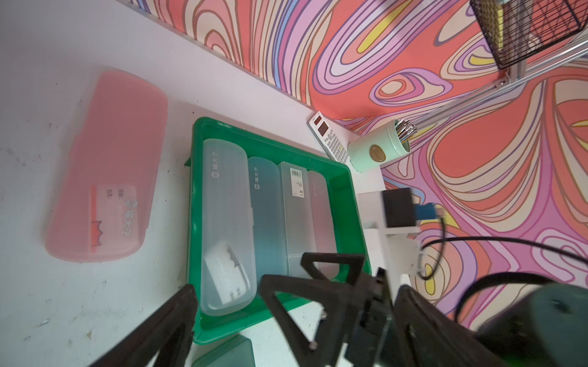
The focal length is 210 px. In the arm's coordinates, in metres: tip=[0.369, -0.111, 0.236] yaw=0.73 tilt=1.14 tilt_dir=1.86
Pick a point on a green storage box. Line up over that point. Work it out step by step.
Green storage box: pixel (213, 328)
Where the gripper would land: (165, 297)
Error right in the picture ≈ 0.039 m
Error up in the picture ≈ -0.027 m
Picture right, in the arm's axes = (cos(yaw), sin(yaw)) = (cos(0.73), sin(0.73)) = (0.745, 0.667)
Picture up, in the arm's axes = (-sin(yaw), cos(yaw)) = (-0.667, 0.745)
Move = error right * picture right + error up * picture up = 0.039 * (0.745, 0.667) + (-0.027) * (-0.667, 0.745) = (0.047, 0.006) m
Goal = tip + move = (0.369, -0.111) + (0.047, 0.006) = (0.416, -0.105) m
Length of the move = sqrt(0.047^2 + 0.006^2) = 0.047 m
Already lined up (within 0.02 m)? 0.047 >= 0.02, so no
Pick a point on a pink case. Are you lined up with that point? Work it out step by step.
Pink case: pixel (99, 223)
Where the gripper would land: (165, 297)
Error right in the picture ≈ -0.081 m
Error up in the picture ≈ 0.061 m
Picture right, in the arm's axes = (cos(yaw), sin(yaw)) = (cos(0.73), sin(0.73)) = (0.745, 0.667)
Picture up, in the arm's axes = (-sin(yaw), cos(yaw)) = (-0.667, 0.745)
Move = error right * picture right + error up * picture up = -0.081 * (0.745, 0.667) + 0.061 * (-0.667, 0.745) = (-0.101, -0.009) m
Goal = tip + move = (0.369, -0.111) + (-0.101, -0.009) = (0.268, -0.120) m
Length of the move = sqrt((-0.101)^2 + (-0.009)^2) = 0.101 m
Lined up (within 0.02 m)? 0.101 >= 0.02, so no
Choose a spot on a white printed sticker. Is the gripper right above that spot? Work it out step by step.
White printed sticker: pixel (295, 172)
Where the gripper would land: (165, 297)
Error right in the picture ≈ 0.174 m
Error up in the picture ≈ 0.209 m
Picture right, in the arm's axes = (cos(yaw), sin(yaw)) = (cos(0.73), sin(0.73)) = (0.745, 0.667)
Picture up, in the arm's axes = (-sin(yaw), cos(yaw)) = (-0.667, 0.745)
Move = error right * picture right + error up * picture up = 0.174 * (0.745, 0.667) + 0.209 * (-0.667, 0.745) = (-0.010, 0.272) m
Goal = tip + move = (0.369, -0.111) + (-0.010, 0.272) = (0.359, 0.161) m
Length of the move = sqrt((-0.010)^2 + 0.272^2) = 0.272 m
Lined up (within 0.02 m)? 0.272 >= 0.02, so no
